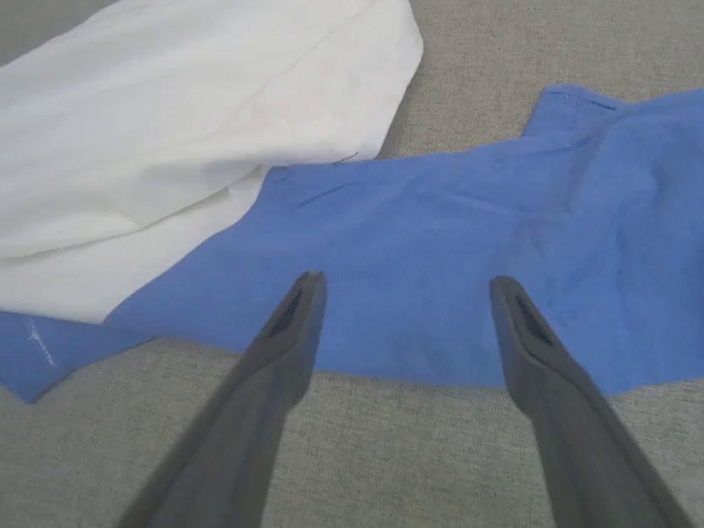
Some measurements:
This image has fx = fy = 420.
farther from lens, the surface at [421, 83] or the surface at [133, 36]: the surface at [133, 36]
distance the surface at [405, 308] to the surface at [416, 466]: 6 centimetres
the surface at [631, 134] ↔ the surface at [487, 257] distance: 8 centimetres
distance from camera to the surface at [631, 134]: 16 centimetres
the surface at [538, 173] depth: 17 centimetres
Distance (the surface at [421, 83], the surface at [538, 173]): 9 centimetres
